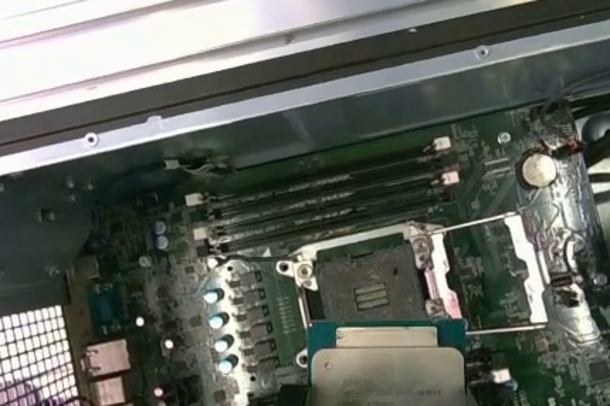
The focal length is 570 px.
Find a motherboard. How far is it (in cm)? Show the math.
Pixel: (463, 220)
Opposite edges: (85, 361), (609, 280)
Span in pixels = √((609 - 85)² + (361 - 280)²) = 530 px
Real span ≈ 30.1 cm
Depth = focal length · real span / span in pixels = 570 · 30.1 / 530 = 32.4 cm
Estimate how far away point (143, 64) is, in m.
0.371
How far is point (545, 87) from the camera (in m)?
0.302
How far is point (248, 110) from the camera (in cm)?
19.3
